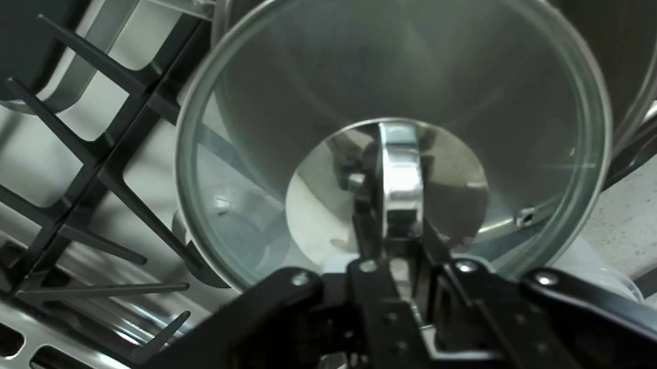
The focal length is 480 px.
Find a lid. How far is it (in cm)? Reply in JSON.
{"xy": [418, 41], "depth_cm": 16.2}
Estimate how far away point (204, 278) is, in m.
0.442
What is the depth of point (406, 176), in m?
0.155
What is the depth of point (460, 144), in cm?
17.5
